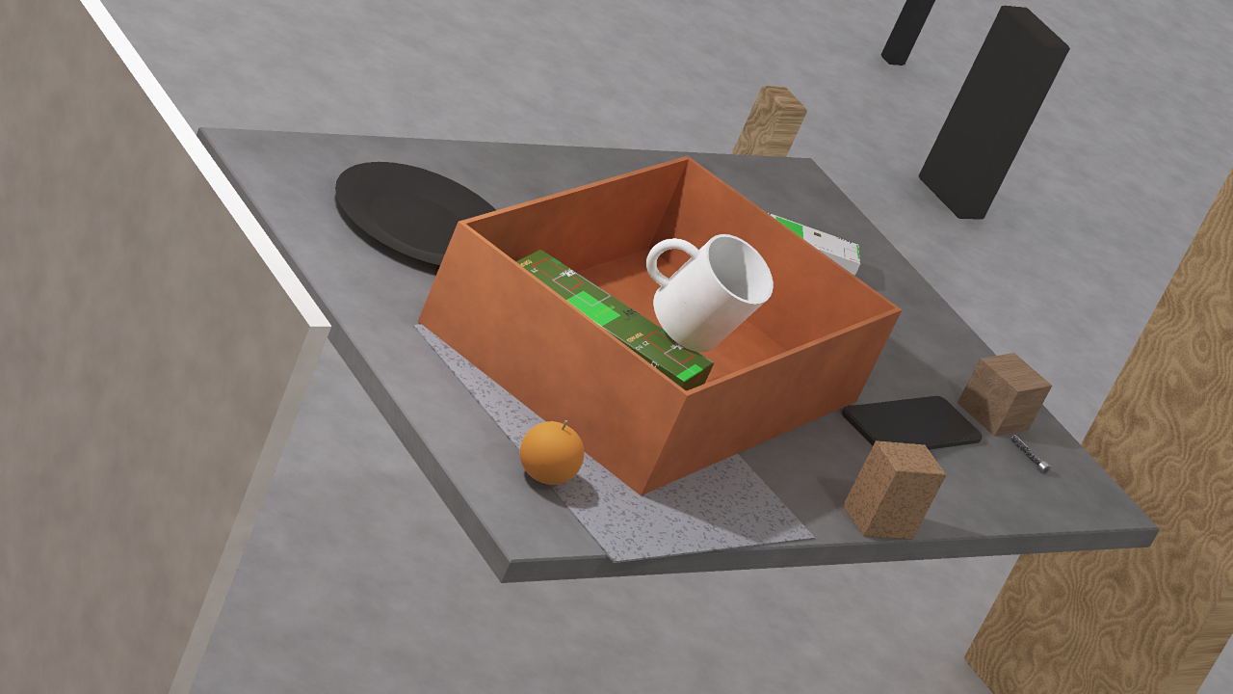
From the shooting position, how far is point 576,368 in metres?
2.895

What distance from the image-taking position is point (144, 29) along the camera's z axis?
5.250m

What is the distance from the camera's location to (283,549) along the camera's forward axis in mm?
4129

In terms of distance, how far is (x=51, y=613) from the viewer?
2.755 meters

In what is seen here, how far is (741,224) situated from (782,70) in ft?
9.676

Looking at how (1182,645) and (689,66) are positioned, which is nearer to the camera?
(1182,645)

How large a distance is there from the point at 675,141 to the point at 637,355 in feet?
9.349

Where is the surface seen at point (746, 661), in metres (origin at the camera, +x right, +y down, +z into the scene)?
(0.185, 0.449, 4.321)

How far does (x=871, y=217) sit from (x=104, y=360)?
3.195 m

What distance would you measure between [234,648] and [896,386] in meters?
1.081

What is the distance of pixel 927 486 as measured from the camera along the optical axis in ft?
9.739

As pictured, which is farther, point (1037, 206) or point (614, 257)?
point (1037, 206)

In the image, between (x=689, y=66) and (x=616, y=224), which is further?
(x=689, y=66)

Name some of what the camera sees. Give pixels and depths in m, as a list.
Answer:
- phone [913, 422]: 3.194 m
- block [1004, 394]: 3.239 m

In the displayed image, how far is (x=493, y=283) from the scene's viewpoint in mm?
2932

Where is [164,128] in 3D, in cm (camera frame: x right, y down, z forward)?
(-38.7, -18.7, 258.6)

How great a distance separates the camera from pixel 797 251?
10.483 feet

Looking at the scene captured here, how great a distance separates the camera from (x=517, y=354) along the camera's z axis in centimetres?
293.4
